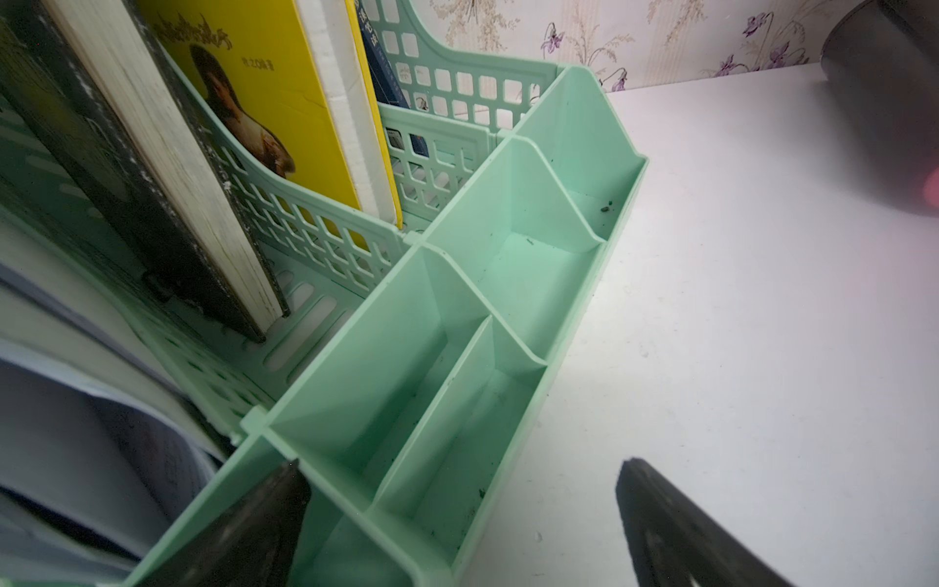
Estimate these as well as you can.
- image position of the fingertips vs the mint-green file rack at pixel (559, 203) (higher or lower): lower
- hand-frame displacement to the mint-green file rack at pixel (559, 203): right: 5.3 cm, then up: 4.6 cm, then forward: 12.1 cm
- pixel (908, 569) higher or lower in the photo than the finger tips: lower
